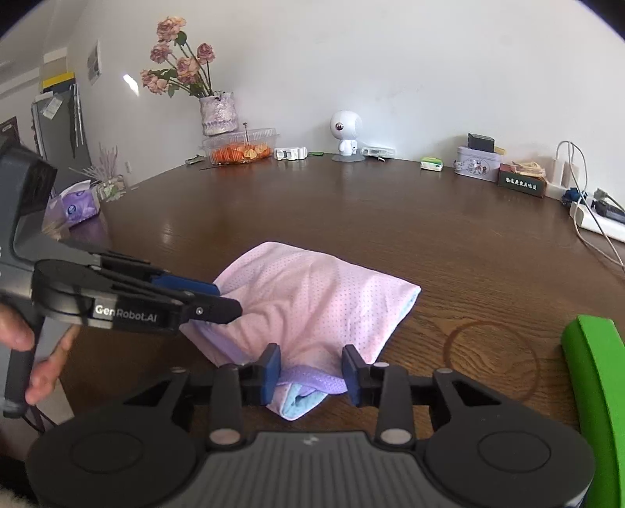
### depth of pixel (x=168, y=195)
612 millimeters

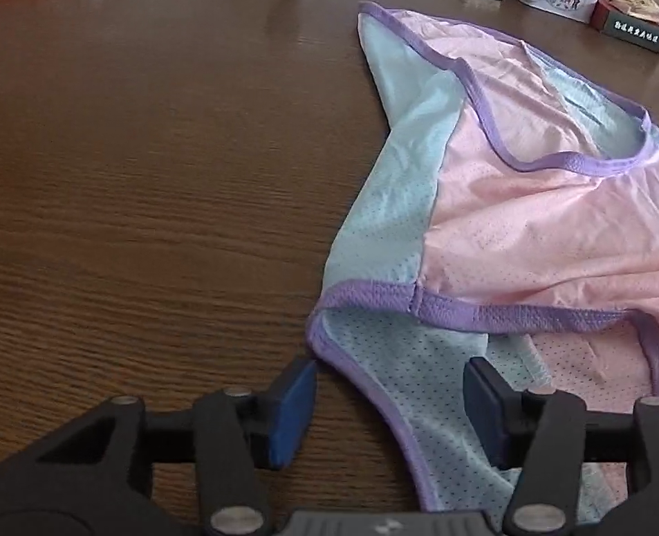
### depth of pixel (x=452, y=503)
140 millimeters

